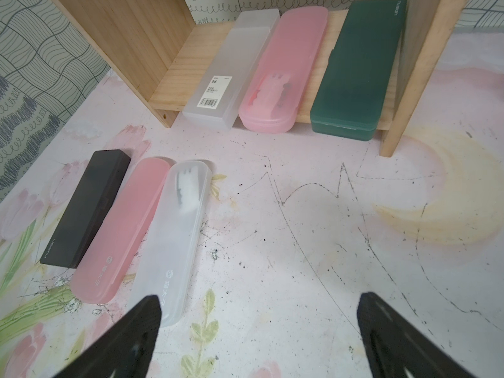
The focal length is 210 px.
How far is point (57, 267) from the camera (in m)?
0.35
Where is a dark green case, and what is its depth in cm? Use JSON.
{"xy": [349, 101], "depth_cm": 22.9}
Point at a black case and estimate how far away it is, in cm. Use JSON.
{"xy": [92, 200], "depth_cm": 35.9}
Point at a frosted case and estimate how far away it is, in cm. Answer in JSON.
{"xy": [170, 246], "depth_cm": 29.8}
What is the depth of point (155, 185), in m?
0.35
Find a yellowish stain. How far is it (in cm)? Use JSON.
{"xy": [469, 212], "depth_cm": 23.5}
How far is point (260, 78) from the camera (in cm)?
28.9
